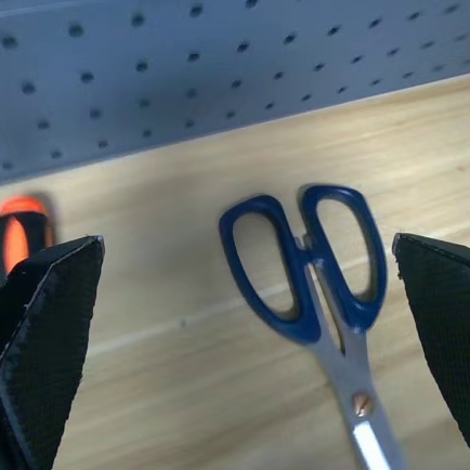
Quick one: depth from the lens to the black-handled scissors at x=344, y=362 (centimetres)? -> 19.4 cm
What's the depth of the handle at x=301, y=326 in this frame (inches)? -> 7.8 in
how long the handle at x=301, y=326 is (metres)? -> 0.077 m
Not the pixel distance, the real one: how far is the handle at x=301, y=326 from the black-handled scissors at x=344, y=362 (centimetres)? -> 2.5 cm
